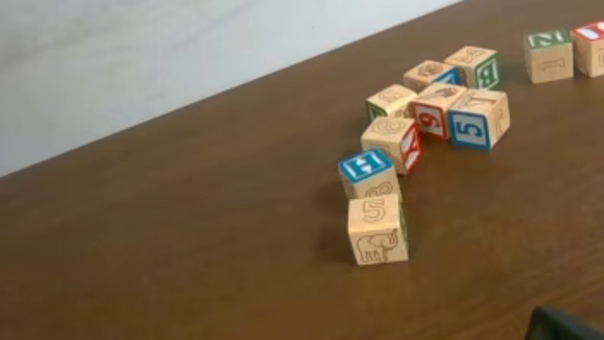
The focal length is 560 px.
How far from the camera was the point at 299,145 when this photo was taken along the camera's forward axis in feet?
1.594

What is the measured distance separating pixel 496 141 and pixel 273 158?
0.581 feet

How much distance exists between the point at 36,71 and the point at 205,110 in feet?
0.592

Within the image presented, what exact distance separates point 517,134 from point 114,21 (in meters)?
0.395

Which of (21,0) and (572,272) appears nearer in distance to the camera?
(572,272)

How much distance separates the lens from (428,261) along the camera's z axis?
1.116 ft

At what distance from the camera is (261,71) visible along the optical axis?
2.037ft

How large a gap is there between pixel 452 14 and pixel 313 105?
0.206m

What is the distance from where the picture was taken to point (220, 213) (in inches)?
17.16

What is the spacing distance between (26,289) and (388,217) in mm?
287

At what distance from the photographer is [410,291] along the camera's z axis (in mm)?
325

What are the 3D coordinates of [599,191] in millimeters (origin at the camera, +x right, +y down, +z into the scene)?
(178, 12, 350)

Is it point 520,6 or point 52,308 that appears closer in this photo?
point 52,308

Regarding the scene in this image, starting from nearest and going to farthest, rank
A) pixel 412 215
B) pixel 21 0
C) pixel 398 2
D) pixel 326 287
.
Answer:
pixel 326 287, pixel 412 215, pixel 21 0, pixel 398 2

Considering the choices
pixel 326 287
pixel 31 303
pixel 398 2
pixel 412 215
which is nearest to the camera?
pixel 326 287

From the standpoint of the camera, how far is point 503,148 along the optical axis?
1.341 ft

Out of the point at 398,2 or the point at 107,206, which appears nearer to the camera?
the point at 107,206

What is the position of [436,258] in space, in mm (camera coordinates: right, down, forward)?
(79, 52, 340)

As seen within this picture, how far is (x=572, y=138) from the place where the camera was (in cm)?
39.8

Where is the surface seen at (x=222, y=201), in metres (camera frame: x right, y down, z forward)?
(-0.065, 0.025, 0.448)

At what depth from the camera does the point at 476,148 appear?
0.416m

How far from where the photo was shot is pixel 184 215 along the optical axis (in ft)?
1.466

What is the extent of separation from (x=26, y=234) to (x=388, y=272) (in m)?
0.335
